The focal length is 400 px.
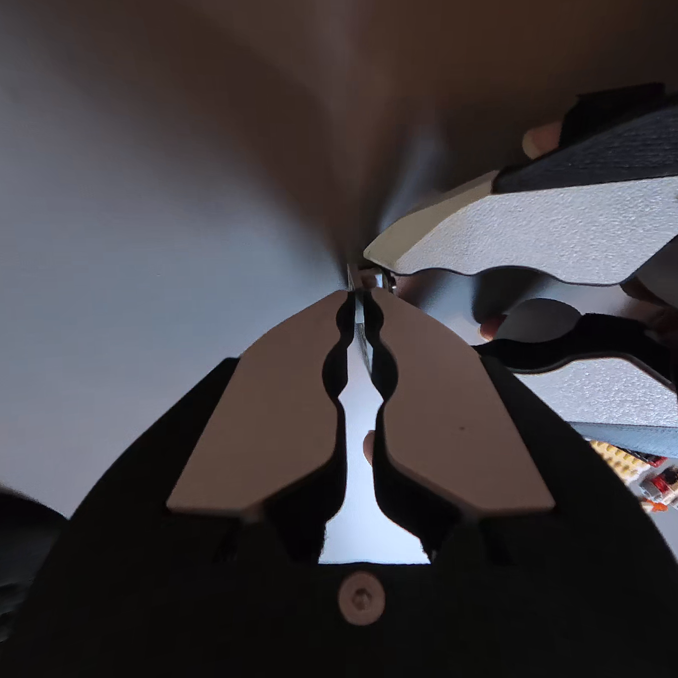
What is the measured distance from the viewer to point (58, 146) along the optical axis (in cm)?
12.3

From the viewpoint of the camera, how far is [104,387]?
167mm

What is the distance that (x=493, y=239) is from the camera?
0.107 m

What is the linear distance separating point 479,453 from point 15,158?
15.3 centimetres

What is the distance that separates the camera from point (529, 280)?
16.8 centimetres

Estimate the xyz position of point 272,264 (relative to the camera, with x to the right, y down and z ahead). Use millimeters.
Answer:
(-24, -28, 150)

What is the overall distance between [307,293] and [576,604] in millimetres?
127

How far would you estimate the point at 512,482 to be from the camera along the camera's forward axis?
0.067 m

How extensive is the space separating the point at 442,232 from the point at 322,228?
0.049 meters

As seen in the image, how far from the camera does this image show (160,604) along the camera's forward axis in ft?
0.170

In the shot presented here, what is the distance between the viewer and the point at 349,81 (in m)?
0.122

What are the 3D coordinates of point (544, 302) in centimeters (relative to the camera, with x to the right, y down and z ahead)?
(8.8, -1.6, 16.2)

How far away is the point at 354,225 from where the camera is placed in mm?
146

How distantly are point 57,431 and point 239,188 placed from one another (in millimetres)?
128

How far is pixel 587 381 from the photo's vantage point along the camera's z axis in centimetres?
11.6

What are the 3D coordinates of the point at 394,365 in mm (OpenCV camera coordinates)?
(14, 6, 94)

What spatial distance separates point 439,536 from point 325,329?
0.056 m
